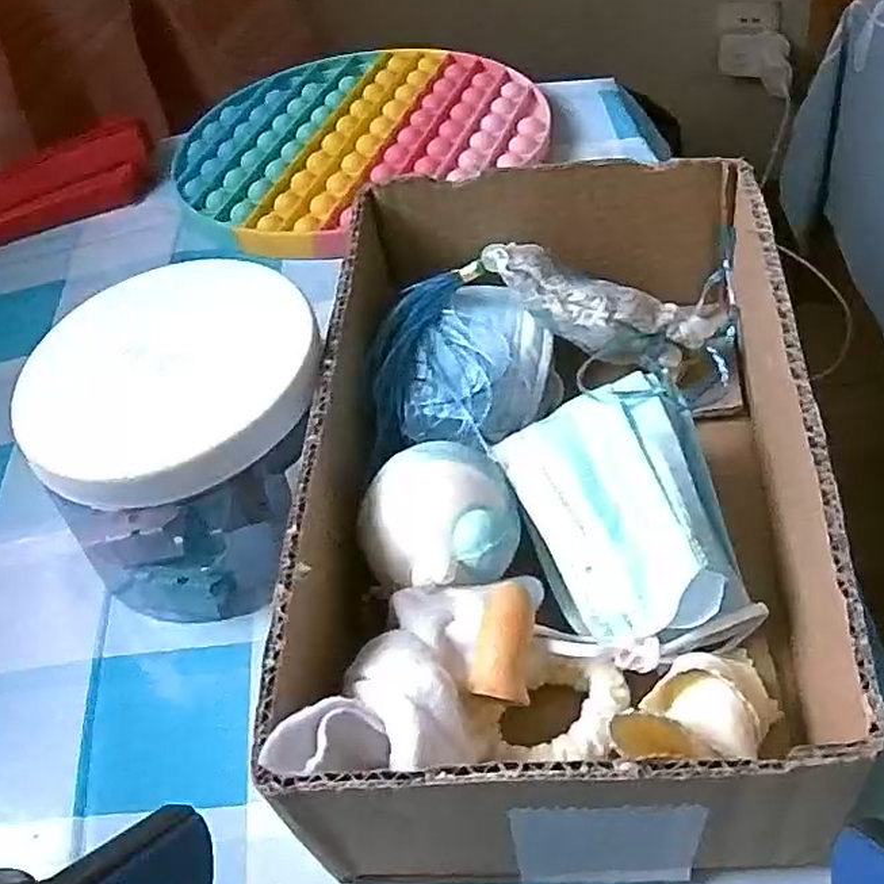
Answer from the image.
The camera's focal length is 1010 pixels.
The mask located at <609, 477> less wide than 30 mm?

Nope

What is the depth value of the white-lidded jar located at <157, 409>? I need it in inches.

10.8

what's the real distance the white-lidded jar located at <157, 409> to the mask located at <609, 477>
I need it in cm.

13.2

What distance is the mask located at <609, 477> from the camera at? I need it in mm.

285

